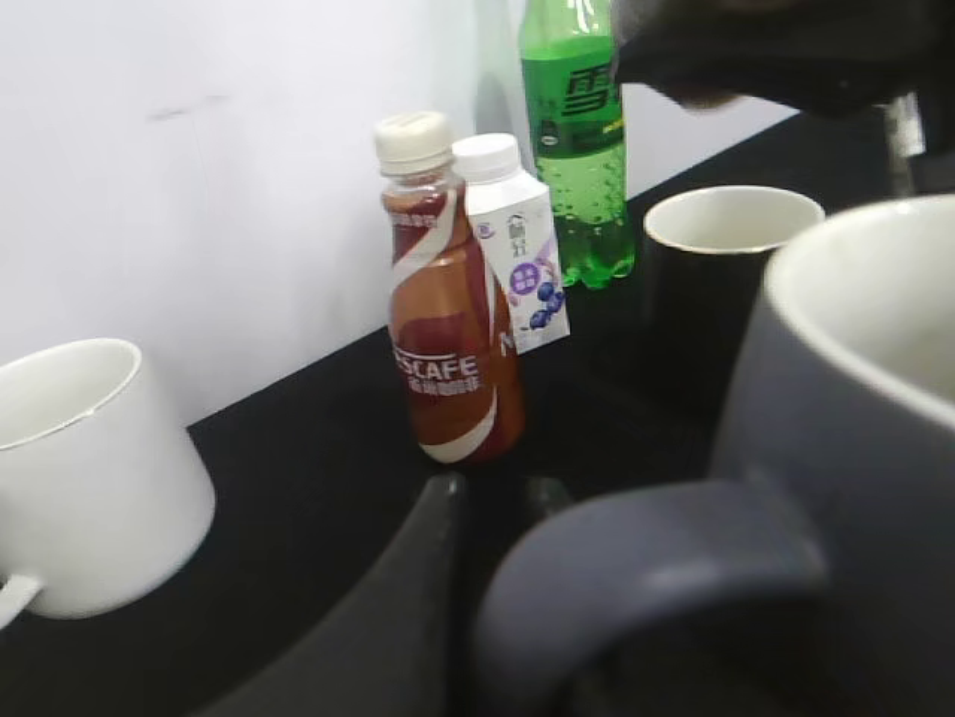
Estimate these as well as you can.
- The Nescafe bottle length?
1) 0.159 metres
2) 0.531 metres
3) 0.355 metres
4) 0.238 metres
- 1)
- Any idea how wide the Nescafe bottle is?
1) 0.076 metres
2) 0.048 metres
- 2)
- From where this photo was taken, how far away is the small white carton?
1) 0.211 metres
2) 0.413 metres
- 2)
